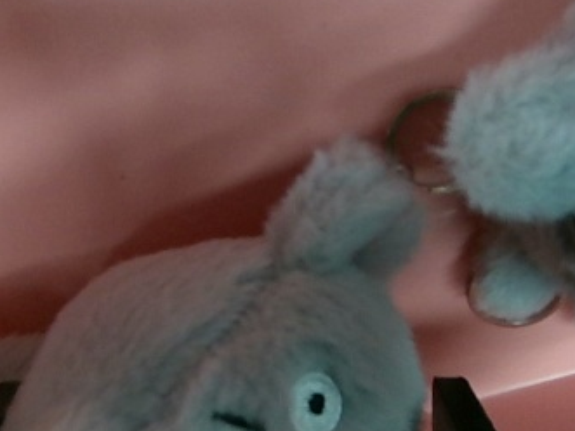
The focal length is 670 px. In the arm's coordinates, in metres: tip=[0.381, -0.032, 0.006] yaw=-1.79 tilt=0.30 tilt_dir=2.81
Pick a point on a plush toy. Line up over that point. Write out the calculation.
Plush toy: pixel (218, 404)
Where the gripper would land: (237, 358)
Error right in the picture: about 0.003 m
Error up in the picture: about 0.043 m (measured parallel to the ground, though from here the point appears below the landing spot)
Picture right, in the arm's axes = (cos(yaw), sin(yaw)) = (cos(-1.79), sin(-1.79)) = (-0.217, -0.976)
Picture up, in the arm's axes = (-sin(yaw), cos(yaw)) = (0.976, -0.217)
Move = error right * picture right + error up * picture up = 0.003 * (-0.217, -0.976) + 0.043 * (0.976, -0.217) = (0.041, -0.012) m
Target = tip + move = (0.381, -0.032) + (0.041, -0.012) = (0.422, -0.044) m
Distance to move = sqrt(0.041^2 + (-0.012)^2) = 0.043 m
Lined up to begin with (within 0.02 m)? 0.043 >= 0.02, so no
